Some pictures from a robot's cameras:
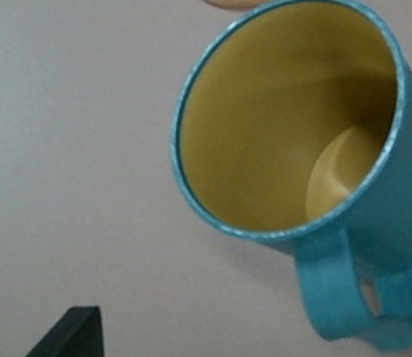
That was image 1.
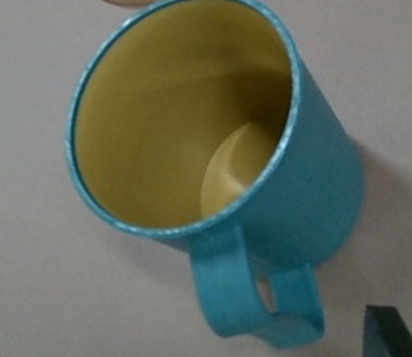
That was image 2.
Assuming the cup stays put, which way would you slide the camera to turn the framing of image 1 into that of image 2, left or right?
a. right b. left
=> a
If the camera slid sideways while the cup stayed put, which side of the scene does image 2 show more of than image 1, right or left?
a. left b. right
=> b
